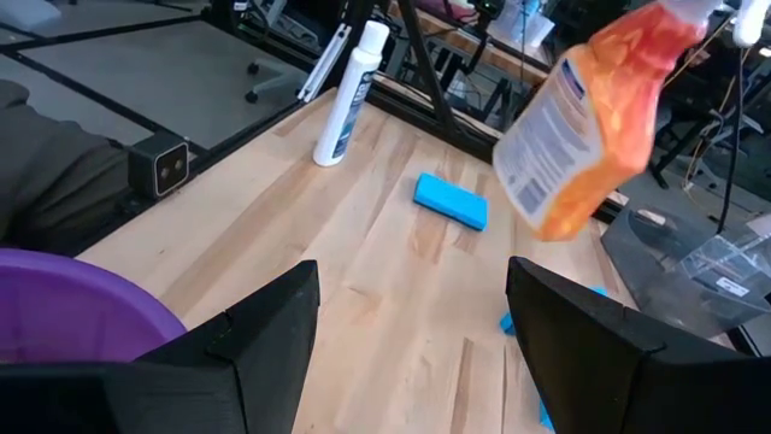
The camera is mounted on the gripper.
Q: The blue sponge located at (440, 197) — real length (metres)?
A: Roughly 0.10 m at its longest.
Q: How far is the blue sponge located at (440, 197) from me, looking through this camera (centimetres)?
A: Around 53 cm.
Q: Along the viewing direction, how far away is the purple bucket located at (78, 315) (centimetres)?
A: About 16 cm.
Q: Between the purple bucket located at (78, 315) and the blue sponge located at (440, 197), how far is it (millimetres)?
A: I get 430 mm.
